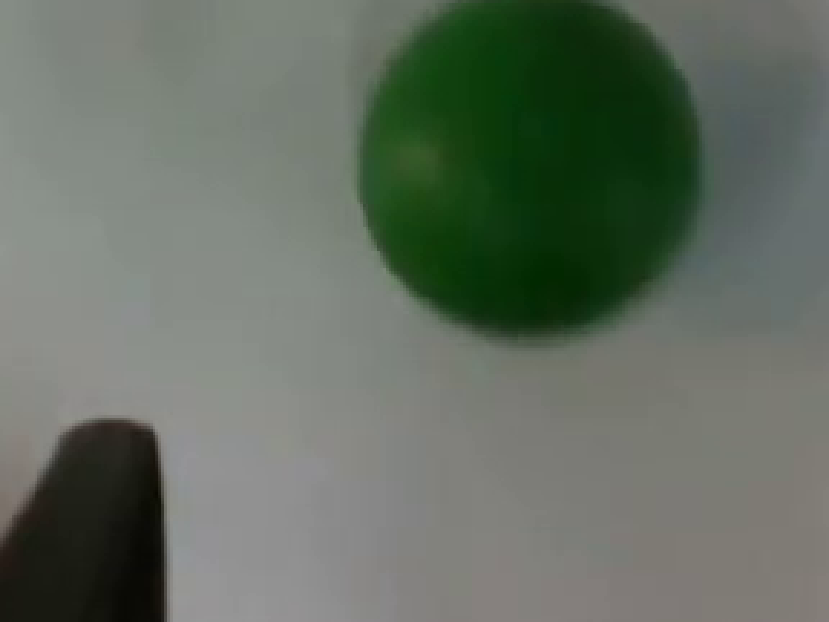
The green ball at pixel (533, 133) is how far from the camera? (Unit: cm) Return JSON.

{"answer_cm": 20.5}

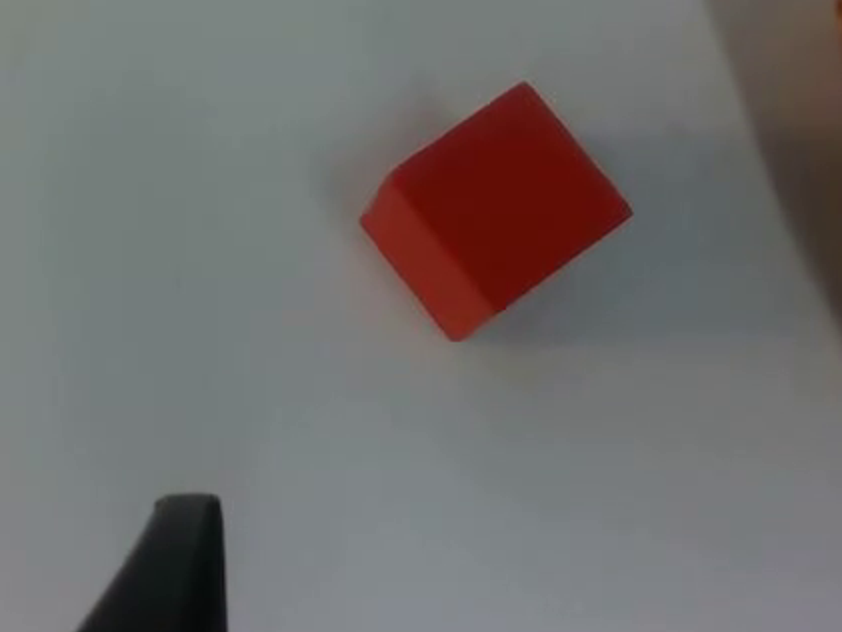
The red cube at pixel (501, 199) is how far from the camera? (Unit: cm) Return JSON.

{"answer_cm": 33.2}

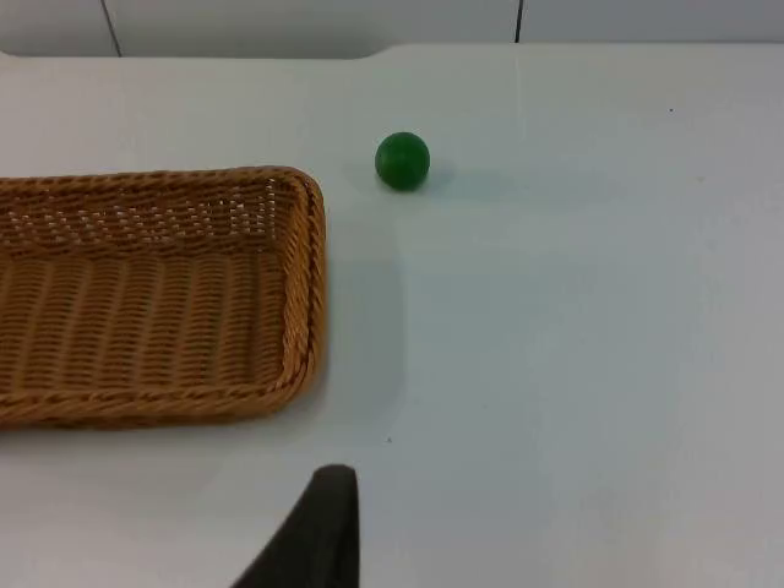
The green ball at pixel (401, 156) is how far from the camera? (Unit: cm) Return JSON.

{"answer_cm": 56.5}

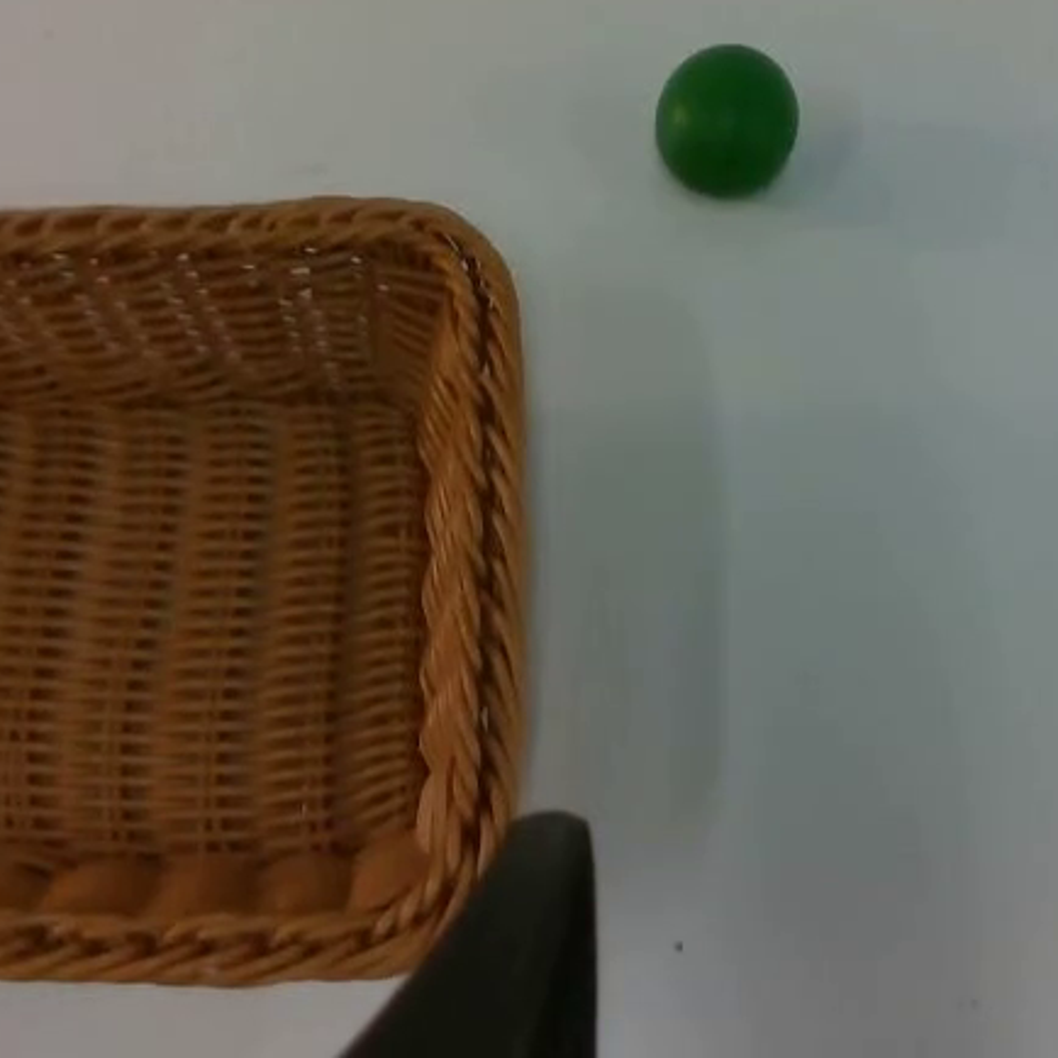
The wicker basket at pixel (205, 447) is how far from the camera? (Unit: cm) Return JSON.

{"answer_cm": 41.8}

